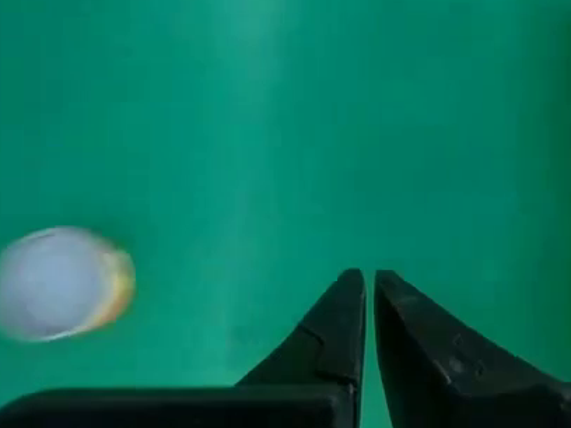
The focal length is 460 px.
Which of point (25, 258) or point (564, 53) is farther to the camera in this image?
point (564, 53)

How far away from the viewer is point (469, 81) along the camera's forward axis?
32.5 centimetres

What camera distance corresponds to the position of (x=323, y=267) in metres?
0.307

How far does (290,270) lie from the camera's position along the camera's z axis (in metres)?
0.308

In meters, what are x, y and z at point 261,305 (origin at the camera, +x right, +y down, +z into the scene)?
(-0.015, 0.061, 0.305)

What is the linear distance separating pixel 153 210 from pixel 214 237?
4.5cm

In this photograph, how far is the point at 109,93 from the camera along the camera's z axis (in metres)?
0.332

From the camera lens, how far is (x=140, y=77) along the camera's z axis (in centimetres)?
33.3

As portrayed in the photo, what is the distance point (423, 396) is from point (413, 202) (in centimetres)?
25.8

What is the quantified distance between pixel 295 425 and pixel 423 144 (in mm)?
308

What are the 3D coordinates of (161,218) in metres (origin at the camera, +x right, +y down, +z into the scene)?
(-0.082, 0.003, 0.317)

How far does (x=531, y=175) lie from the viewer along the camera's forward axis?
1.024ft

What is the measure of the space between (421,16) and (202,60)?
0.167 m

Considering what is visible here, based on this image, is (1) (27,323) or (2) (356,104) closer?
(1) (27,323)

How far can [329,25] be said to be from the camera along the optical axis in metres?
0.336

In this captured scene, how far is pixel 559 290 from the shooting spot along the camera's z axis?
29.9 cm

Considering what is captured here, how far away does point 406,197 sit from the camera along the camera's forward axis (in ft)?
1.027

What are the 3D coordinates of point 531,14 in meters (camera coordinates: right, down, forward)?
(0.190, -0.155, 0.333)

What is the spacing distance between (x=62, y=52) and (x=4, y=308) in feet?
0.586

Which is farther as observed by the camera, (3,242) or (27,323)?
(3,242)
